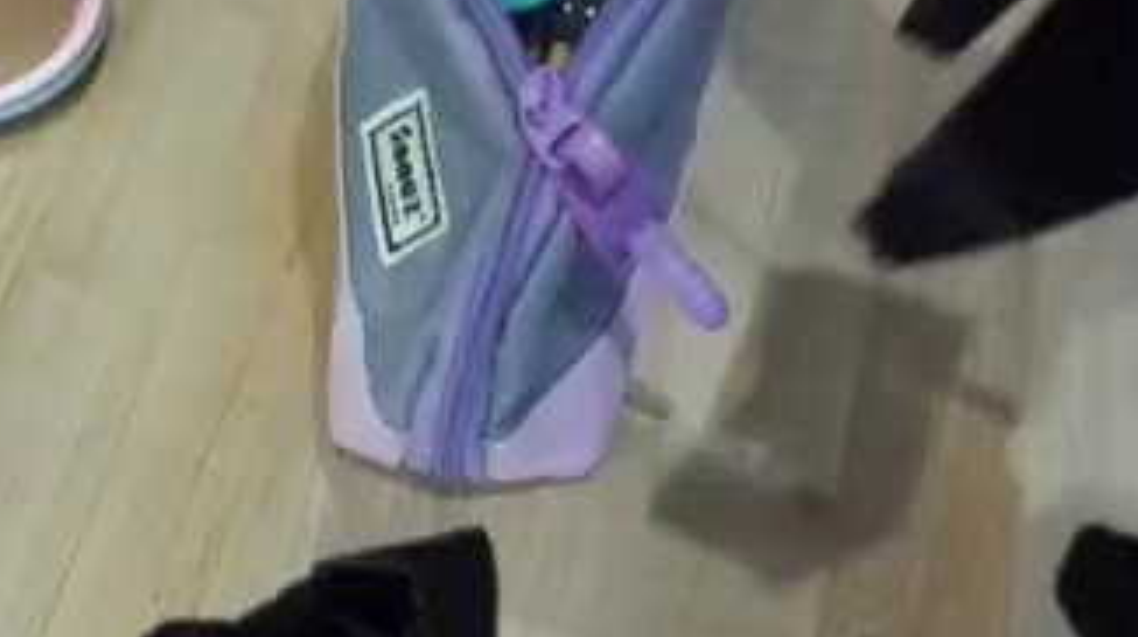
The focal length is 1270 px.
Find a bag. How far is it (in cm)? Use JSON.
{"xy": [512, 162], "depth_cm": 25.8}
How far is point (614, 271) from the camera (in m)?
0.28
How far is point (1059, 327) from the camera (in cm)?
34.5
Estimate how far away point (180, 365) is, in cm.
33.9
